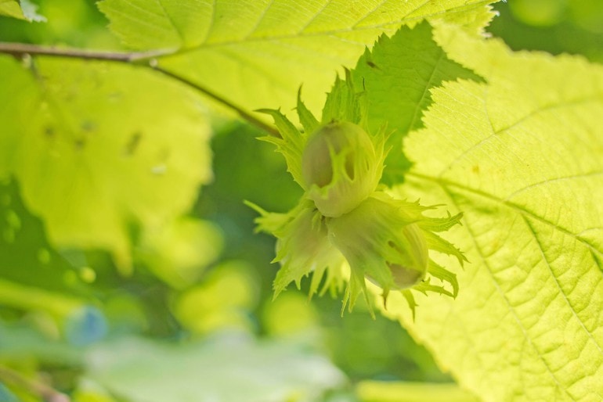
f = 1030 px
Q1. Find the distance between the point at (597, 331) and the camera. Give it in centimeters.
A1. I'd say 19.7 centimetres.

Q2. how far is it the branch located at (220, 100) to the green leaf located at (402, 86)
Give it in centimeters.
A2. Looks like 4.6 centimetres.

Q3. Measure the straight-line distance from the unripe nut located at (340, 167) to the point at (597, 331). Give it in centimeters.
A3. Best guess: 6.3 centimetres.

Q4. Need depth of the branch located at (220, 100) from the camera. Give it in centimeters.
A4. The branch located at (220, 100) sits about 22.3 centimetres away.

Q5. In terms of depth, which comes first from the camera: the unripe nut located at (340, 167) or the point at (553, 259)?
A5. That's the unripe nut located at (340, 167).

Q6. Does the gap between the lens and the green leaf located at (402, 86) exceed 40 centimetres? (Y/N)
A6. N

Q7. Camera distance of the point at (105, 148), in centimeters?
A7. Depth: 31.2 centimetres.

